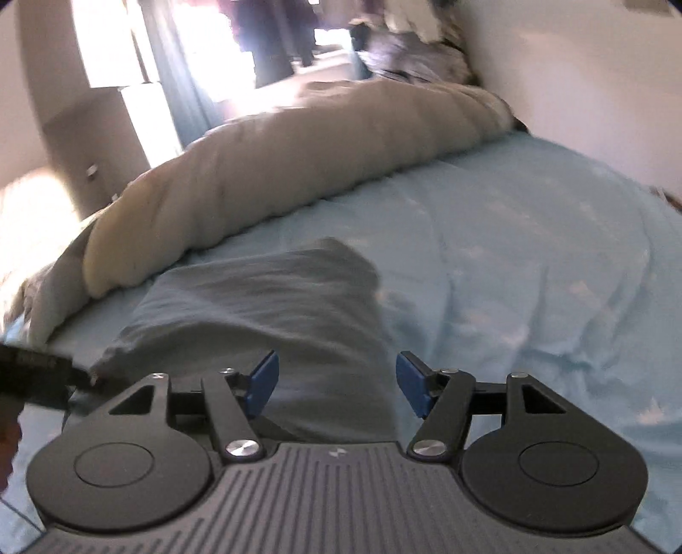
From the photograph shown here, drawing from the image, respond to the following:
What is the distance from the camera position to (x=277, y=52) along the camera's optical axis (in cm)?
128.6

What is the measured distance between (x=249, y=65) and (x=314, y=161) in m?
1.266

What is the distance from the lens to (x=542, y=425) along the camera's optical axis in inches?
2.19

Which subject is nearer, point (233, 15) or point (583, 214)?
point (583, 214)

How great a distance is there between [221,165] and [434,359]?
49.9 cm

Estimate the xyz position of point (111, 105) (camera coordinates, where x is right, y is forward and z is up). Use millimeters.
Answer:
(-1340, 1282, 1013)

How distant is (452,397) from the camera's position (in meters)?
0.076

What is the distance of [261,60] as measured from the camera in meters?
1.303

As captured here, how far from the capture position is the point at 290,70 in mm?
1363

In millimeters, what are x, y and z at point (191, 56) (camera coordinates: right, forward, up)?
(-973, 1513, 1447)

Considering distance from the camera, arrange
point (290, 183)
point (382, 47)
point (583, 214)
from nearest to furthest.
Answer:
1. point (583, 214)
2. point (290, 183)
3. point (382, 47)

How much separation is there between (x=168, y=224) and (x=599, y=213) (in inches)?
29.93

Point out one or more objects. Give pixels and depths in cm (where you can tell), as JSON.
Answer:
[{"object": "white wall", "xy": [575, 76], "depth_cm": 93.3}, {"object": "bright window", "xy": [204, 38]}, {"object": "sheet", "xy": [533, 264], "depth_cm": 35.1}, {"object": "trousers", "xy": [264, 298]}, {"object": "rolled beige duvet", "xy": [277, 170], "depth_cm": 54.8}]

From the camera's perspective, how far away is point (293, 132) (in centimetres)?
55.9

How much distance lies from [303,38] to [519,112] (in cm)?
129.6

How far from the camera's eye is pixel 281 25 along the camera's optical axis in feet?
3.924

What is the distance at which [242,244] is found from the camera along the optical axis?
56.5 centimetres

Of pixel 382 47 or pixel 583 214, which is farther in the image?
pixel 382 47
